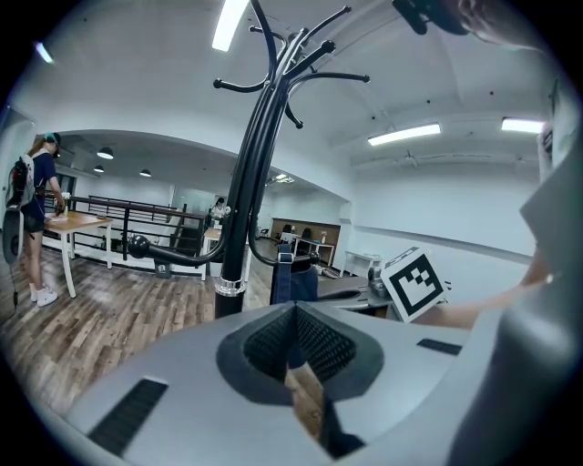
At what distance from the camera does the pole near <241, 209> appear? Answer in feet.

Approximately 0.7 ft.

